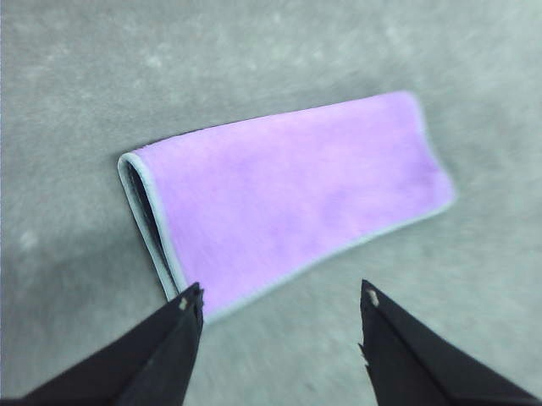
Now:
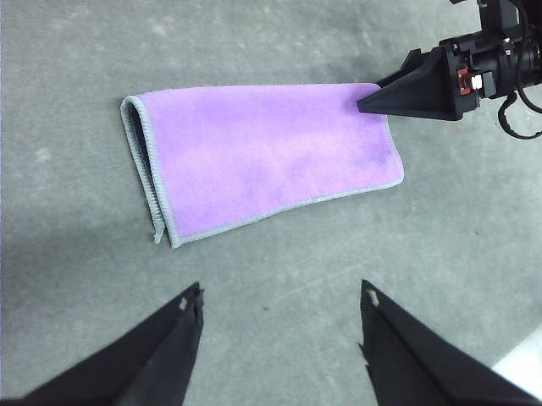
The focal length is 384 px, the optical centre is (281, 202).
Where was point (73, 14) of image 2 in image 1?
[50, 57]
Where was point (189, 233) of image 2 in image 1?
[212, 311]
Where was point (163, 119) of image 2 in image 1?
[169, 177]
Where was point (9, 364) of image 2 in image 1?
out of view
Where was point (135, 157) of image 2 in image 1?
[139, 224]
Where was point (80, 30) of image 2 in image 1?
[60, 75]
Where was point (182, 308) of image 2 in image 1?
on the gripper
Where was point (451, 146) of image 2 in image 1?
[500, 150]
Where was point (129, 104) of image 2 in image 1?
[127, 163]
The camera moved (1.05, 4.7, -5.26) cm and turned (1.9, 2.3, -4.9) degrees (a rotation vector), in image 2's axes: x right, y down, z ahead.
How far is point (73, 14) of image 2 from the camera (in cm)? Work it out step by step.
Match in image 1: (50, 57)
Lens distortion: small
Corrected for the turn = (50, 57) rotated by (-1.9, -2.3, 4.9) degrees = (45, 48)
Disparity in y = 48 − 14 = 34 px
Pixels from centre = 48 − 202 = -154 px
Depth = (focal length × move down − pixels from centre × move ahead) ÷ disparity = (384 × 4.7 − (-154) × (-5.26)) ÷ 34 = (1804.8 − 810.04) ÷ 34 = 994.76 ÷ 34 = 29.3 cm
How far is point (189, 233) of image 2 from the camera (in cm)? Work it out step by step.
Match in image 1: (212, 311)
Lens distortion: small
Corrected for the turn = (212, 311) rotated by (-1.9, -2.3, 4.9) degrees = (185, 319)
Disparity in y = 319 − 233 = 86 px
Pixels from centre = 319 − 202 = 117 px
Depth = (focal length × move down − pixels from centre × move ahead) ÷ disparity = (384 × 4.7 − 117 × (-5.26)) ÷ 86 = (1804.8 − (-615.42)) ÷ 86 = 2420.22 ÷ 86 = 28.1 cm
